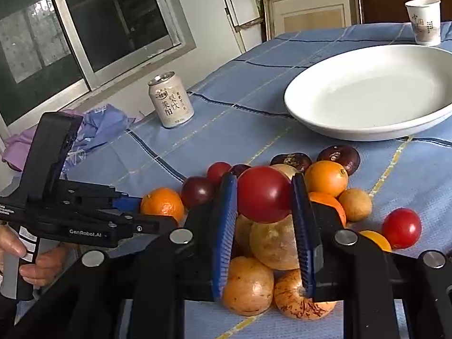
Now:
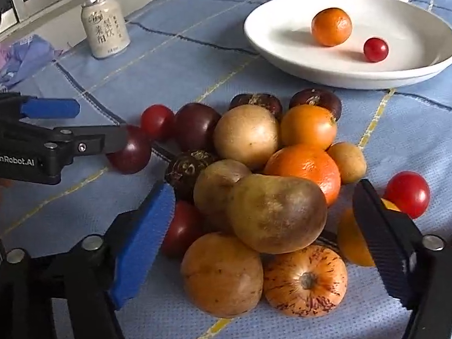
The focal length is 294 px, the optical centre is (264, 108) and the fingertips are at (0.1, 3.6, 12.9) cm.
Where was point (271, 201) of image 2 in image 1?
[271, 230]
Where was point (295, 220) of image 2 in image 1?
[287, 243]
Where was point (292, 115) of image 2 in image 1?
[311, 171]
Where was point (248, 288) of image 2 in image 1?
[258, 291]
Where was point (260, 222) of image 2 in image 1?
[264, 244]
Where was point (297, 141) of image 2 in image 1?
[312, 191]
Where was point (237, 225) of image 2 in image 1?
[253, 249]
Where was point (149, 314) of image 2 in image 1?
[196, 315]
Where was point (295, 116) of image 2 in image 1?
[313, 171]
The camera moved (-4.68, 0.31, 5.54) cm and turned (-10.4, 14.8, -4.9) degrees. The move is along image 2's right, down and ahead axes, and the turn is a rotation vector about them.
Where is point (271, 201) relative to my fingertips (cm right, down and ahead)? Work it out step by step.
In image 1: (271, 230)
Lens distortion: small
Without the rotation = (271, 230) rotated by (10.4, -14.8, 4.9) degrees = (187, 171)
Disparity in x = 187 - 271 = -84 px
Pixels from centre = 187 - 264 = -77 px
Depth = (focal length · move right - pixels from centre · move ahead) / disparity = (294 · (-4.68) - (-77) · 5.54) / (-84) = (-1375.92 - (-426.58)) / (-84) = -949.34 / (-84) = 11.3 cm
Right of the camera = (x - centre x) · depth / focal length = (271 - 264) · 11.3 / 294 = 0.3 cm
Down from the camera = (y - centre y) · depth / focal length = (201 - 108) · 11.3 / 294 = 3.6 cm
Offset = (right, down, depth) - fingertips = (0.3, 3.6, 11.3) - (0.1, 3.6, 12.9) = (0.2, 0.0, -1.6) cm
If I closed now, would that point be between the fingertips? yes
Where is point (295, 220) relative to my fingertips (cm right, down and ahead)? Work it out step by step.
In image 1: (287, 243)
Lens distortion: significant, but it mostly cancels in the depth
Without the rotation = (287, 243) rotated by (10.4, -14.8, 4.9) degrees = (202, 182)
Disparity in x = 202 - 295 = -93 px
Pixels from centre = 202 - 264 = -62 px
Depth = (focal length · move right - pixels from centre · move ahead) / disparity = (294 · (-4.68) - (-62) · 5.54) / (-93) = (-1375.92 - (-343.48)) / (-93) = -1032.44 / (-93) = 11.1 cm
Right of the camera ≈ 1.2 cm
Down from the camera ≈ 4.5 cm
Offset = (right, down, depth) - fingertips = (1.2, 4.5, 11.1) - (0.1, 3.6, 12.9) = (1.1, 0.9, -1.8) cm
If I closed now, would that point be between the fingertips? yes
